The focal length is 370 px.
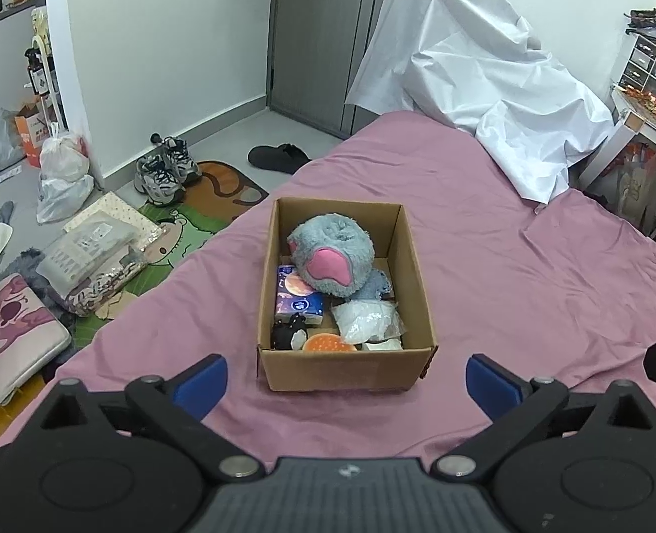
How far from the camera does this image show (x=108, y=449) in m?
0.058

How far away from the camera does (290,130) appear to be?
62.73 inches

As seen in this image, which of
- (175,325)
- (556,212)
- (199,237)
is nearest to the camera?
(175,325)

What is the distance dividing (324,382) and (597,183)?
1.204 meters

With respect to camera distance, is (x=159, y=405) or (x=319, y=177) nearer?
(x=159, y=405)

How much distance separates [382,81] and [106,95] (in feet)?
3.000

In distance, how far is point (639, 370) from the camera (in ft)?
1.233

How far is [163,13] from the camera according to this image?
3.226 ft

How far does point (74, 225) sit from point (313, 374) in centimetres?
115.3

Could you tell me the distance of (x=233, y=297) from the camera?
428mm

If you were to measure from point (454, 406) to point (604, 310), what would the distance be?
31.1 centimetres

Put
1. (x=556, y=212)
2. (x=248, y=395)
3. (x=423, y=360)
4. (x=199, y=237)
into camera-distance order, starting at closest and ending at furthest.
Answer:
(x=423, y=360), (x=248, y=395), (x=556, y=212), (x=199, y=237)

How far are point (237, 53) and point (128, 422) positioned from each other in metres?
1.646

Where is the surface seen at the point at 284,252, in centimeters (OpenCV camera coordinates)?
(-5.7, -1.8, 48.0)

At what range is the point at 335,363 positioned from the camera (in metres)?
0.308

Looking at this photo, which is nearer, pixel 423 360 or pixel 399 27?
pixel 423 360

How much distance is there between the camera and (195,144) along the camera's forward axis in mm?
1459

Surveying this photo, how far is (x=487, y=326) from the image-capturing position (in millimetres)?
427

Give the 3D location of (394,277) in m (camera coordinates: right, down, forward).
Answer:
(0.081, 0.013, 0.447)

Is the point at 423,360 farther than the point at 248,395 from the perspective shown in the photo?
No

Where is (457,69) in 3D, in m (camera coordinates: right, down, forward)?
(0.306, -0.479, 0.767)

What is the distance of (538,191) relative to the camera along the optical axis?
599mm

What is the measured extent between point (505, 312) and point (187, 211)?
103.8cm
